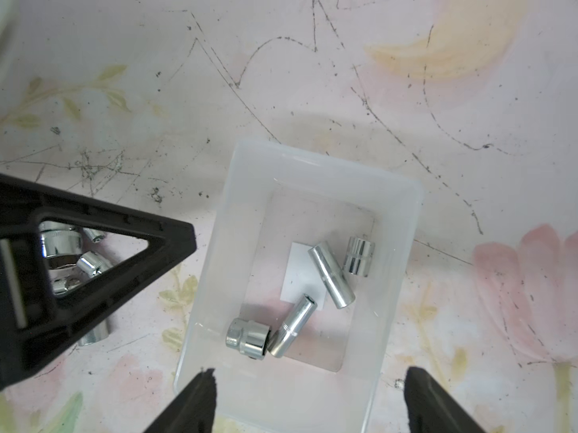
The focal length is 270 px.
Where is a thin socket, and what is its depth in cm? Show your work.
Location: (331, 273)
Opposite edges: (317, 245), (347, 305)
Size in the image = √((347 − 317)² + (305 − 245)²) = 67 px
Physical size ≈ 5.0 cm
Depth = focal length × physical size / size in the image = 270 × 5.0 / 67 = 20.1 cm
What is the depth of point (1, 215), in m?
0.085
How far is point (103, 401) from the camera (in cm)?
22.6
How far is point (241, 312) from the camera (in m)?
0.220
